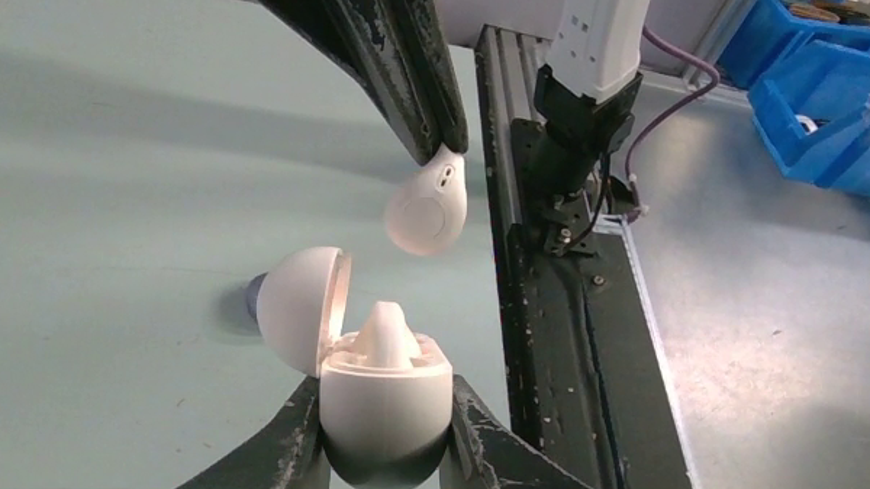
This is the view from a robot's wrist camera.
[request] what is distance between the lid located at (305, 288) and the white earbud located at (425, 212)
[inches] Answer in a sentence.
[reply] That's roughly 1.1 in.
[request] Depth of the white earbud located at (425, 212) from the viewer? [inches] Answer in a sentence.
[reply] The white earbud located at (425, 212) sits about 4.9 in away.
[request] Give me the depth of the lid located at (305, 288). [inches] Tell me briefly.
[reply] 4.7 in, roughly.
